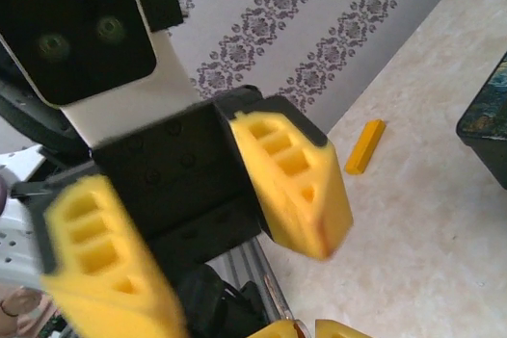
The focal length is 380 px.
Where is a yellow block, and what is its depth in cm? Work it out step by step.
Position in the image: (360, 156)
Opposite edges: (352, 174), (379, 119)
Apparent size = sqrt((379 - 352)^2 + (174 - 119)^2) = 61 px
True size ≈ 9.4 cm
Distance = focal length * true size / apparent size = 380 * 9.4 / 61 = 58.6 cm
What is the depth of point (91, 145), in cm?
15.0
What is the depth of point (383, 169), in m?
0.514
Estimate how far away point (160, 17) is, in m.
0.137
